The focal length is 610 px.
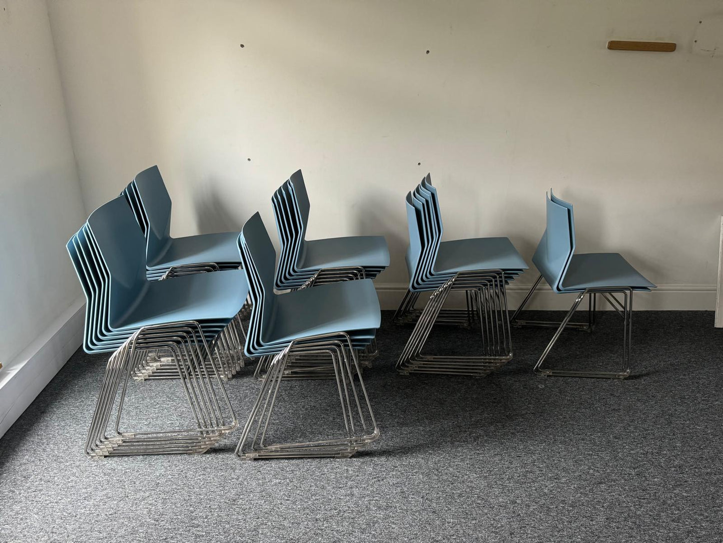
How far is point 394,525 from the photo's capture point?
7.99ft

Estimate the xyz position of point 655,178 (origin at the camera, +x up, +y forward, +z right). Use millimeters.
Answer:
(625, 4055, 1968)

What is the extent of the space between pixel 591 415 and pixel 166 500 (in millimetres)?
2097

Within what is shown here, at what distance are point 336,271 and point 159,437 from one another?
1364 millimetres

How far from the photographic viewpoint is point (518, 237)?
167 inches

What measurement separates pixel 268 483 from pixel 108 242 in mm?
1330

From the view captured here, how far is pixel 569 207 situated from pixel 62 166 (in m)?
3.21

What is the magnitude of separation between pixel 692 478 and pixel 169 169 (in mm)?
3542

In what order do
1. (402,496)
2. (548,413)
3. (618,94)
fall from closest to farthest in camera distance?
(402,496), (548,413), (618,94)

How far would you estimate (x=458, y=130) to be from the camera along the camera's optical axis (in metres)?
4.00

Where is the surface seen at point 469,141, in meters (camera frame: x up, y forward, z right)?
(0.87, 4.02, 0.71)

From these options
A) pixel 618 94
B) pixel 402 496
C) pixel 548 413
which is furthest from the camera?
pixel 618 94

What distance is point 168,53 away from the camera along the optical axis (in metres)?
3.92

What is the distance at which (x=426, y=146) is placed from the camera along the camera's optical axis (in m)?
4.04

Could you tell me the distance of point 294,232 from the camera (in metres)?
3.53

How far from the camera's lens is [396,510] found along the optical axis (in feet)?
8.24

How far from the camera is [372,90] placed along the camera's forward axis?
3.94m

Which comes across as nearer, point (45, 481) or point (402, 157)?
point (45, 481)

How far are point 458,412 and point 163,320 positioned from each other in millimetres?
1556

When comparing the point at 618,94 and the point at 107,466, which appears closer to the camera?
the point at 107,466

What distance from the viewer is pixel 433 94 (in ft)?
12.9

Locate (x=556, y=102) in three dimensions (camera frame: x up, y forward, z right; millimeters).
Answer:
(1090, 3916, 1263)

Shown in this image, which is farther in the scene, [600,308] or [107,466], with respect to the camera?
[600,308]
